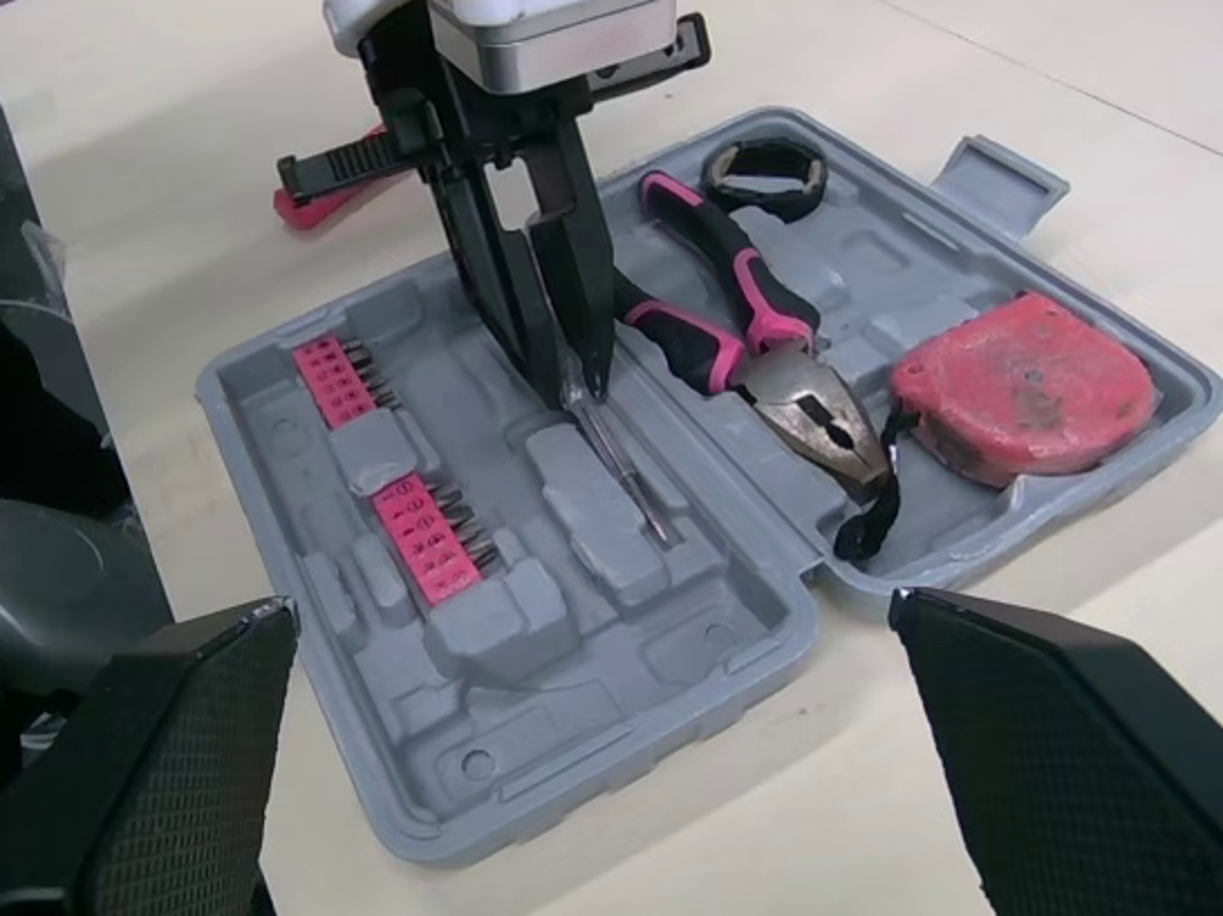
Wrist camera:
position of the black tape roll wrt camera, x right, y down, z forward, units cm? (10.1, -13.9, 33.0)
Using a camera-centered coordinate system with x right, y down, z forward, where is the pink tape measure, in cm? (14.4, -4.2, 23.6)
